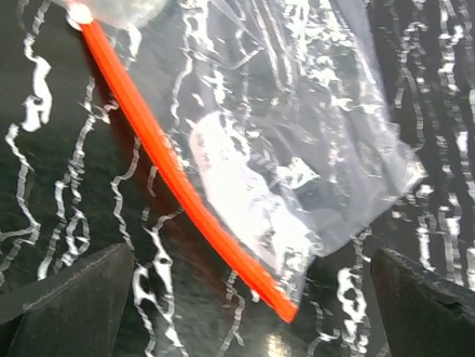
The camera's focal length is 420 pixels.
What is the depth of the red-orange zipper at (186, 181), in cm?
28.3
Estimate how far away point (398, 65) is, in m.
0.456
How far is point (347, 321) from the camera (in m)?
0.338
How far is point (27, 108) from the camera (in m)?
0.263
